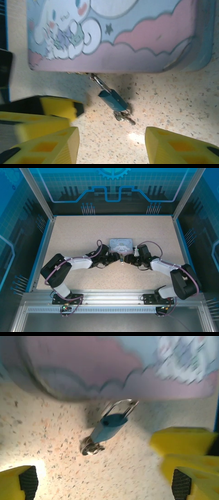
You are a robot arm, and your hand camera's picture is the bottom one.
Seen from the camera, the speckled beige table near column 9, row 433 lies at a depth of 10.6 cm.
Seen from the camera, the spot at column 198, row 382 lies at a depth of 11.9 cm.
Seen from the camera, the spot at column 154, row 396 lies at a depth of 7.9 cm.
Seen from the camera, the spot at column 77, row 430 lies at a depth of 14.6 cm.
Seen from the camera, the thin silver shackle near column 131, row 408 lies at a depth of 19.0 cm.
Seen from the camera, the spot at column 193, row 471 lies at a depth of 8.4 cm.
